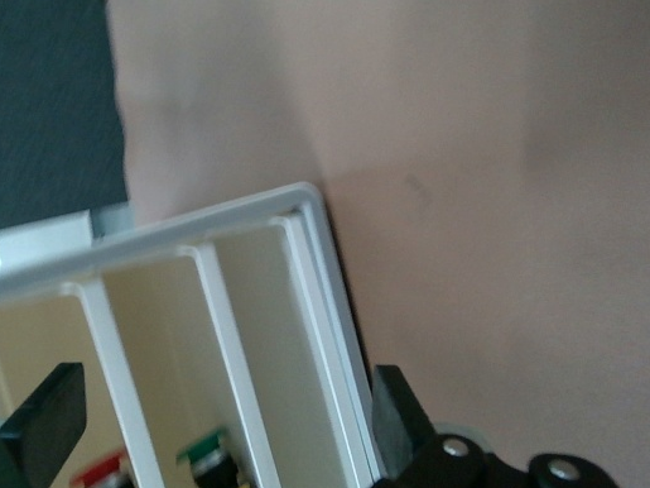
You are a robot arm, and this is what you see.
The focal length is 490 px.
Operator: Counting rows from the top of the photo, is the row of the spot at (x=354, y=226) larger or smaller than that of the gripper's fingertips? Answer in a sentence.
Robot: The row number is smaller for the spot at (x=354, y=226).
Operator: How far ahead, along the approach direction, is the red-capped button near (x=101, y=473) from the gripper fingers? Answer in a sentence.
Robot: The approach depth from the fingertips to the red-capped button near (x=101, y=473) is about 107 mm.
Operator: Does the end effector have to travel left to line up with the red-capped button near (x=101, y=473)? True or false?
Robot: true
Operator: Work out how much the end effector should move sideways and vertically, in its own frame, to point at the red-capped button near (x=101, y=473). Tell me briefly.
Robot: Move 81 mm to the left and 102 mm down.
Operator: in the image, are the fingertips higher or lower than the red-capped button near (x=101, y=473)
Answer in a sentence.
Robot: In the image, the fingertips appear higher than the red-capped button near (x=101, y=473).
